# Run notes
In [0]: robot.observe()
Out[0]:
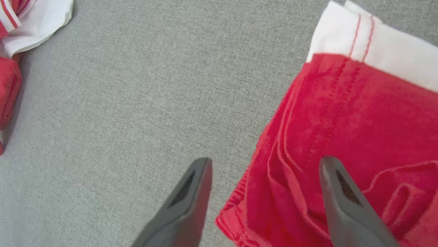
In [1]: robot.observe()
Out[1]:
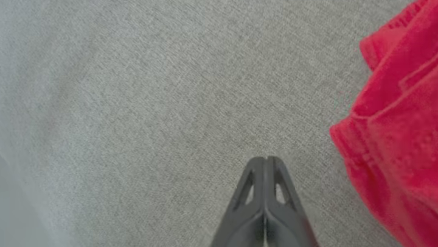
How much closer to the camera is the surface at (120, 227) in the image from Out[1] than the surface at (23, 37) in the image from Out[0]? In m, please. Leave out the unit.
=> 0.156
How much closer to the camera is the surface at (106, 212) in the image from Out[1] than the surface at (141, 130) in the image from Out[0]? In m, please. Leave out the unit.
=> 0.040
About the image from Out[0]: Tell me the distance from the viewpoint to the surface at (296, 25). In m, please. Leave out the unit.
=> 0.176
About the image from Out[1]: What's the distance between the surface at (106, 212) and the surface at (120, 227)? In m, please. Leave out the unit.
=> 0.015
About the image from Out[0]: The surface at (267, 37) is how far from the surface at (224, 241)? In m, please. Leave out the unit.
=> 0.127
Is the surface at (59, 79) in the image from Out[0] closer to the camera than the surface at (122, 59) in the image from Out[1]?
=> No.
